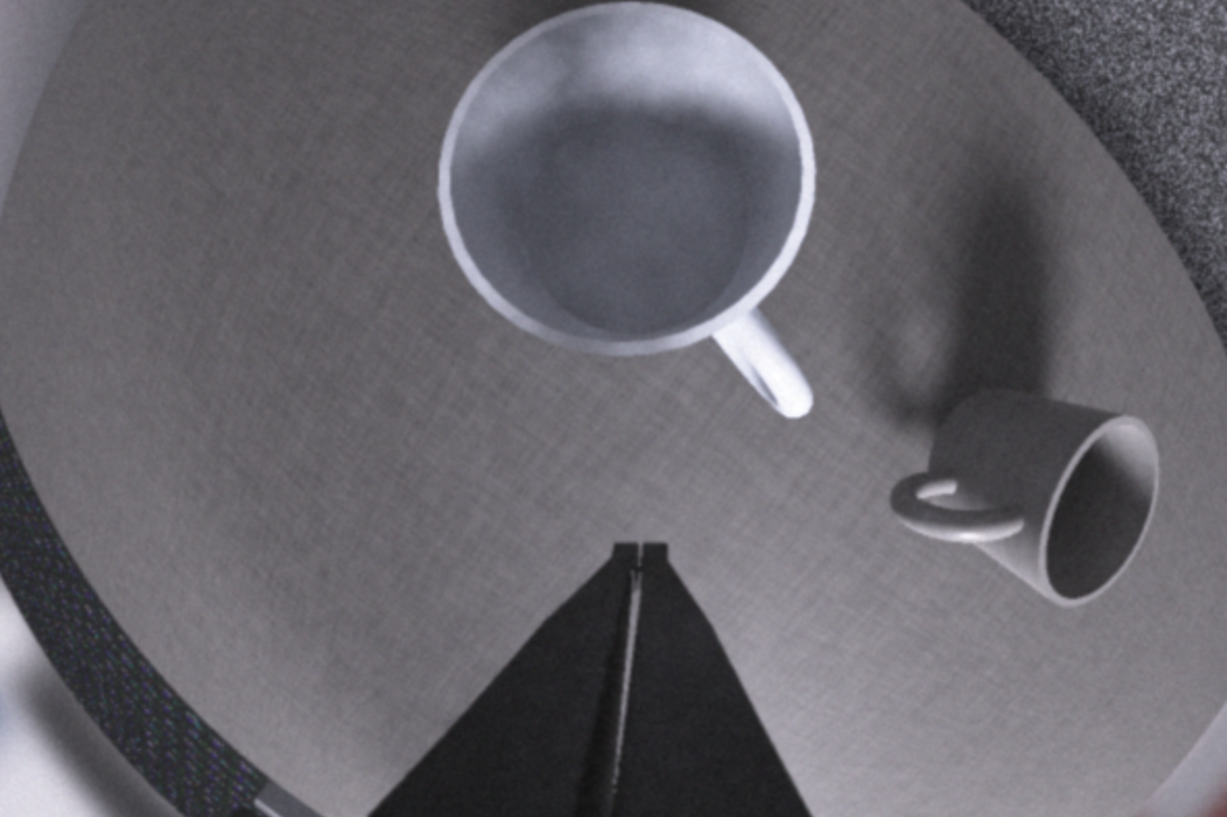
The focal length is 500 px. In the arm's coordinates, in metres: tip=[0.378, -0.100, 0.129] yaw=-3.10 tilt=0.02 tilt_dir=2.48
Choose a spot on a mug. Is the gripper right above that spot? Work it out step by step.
Mug: at (633, 187)
Where the gripper would land: (644, 493)
Error right in the image ≈ -0.003 m
Error up in the image ≈ 0.117 m
Image right, in the arm's axes = (cos(yaw), sin(yaw)) = (cos(-3.10), sin(-3.10)) = (-0.999, -0.042)
Image up, in the arm's axes = (-sin(yaw), cos(yaw)) = (0.042, -0.999)
Move = error right * image right + error up * image up = -0.003 * (-0.999, -0.042) + 0.117 * (0.042, -0.999) = (0.008, -0.117) m
Goal = tip + move = (0.378, -0.100) + (0.008, -0.117) = (0.386, -0.217) m
Length of the move = sqrt(0.008^2 + (-0.117)^2) = 0.117 m
Lined up (within 0.02 m)? 0.117 >= 0.02, so no
